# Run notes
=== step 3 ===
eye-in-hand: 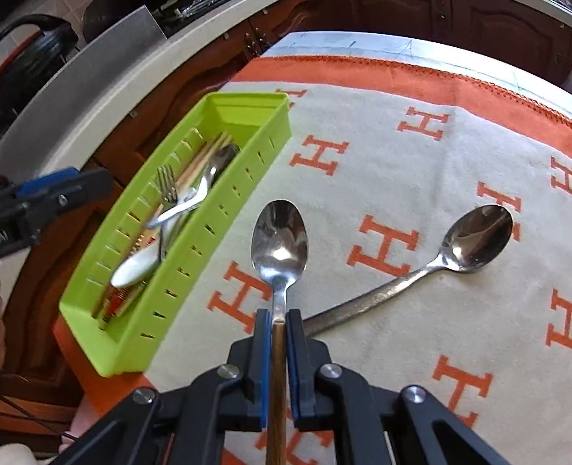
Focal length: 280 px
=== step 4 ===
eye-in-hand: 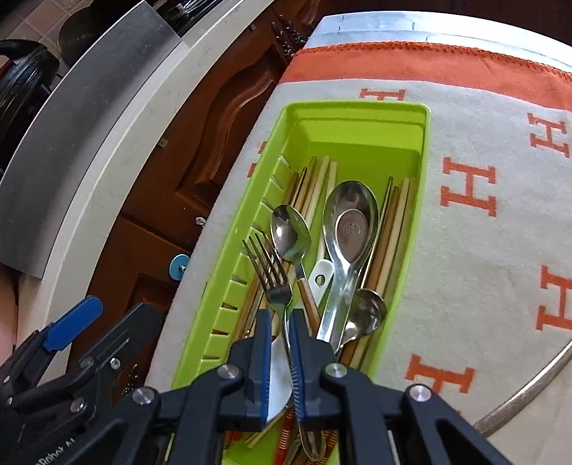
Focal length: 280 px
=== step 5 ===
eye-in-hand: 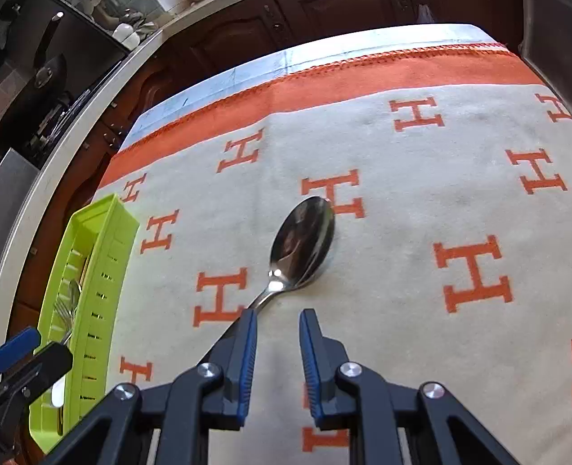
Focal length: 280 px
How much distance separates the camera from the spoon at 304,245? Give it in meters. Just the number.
0.166

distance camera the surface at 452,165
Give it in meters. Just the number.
0.174

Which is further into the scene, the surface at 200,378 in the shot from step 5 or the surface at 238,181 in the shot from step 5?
surface at 238,181 in the shot from step 5

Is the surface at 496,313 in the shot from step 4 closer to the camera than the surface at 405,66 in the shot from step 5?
Yes.

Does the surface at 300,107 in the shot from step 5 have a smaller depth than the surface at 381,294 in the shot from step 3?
No.

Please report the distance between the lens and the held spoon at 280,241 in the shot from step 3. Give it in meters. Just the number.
0.144

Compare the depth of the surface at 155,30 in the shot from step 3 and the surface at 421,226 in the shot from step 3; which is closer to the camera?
surface at 421,226 in the shot from step 3

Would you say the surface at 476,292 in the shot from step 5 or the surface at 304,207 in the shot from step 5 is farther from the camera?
surface at 304,207 in the shot from step 5

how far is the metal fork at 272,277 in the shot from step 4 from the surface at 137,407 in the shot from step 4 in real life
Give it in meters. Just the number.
0.144

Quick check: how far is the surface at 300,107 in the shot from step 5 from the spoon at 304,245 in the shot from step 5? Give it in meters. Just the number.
0.172

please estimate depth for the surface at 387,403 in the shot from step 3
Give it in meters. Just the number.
0.067

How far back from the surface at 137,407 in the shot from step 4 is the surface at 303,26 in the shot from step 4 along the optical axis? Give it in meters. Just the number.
0.380

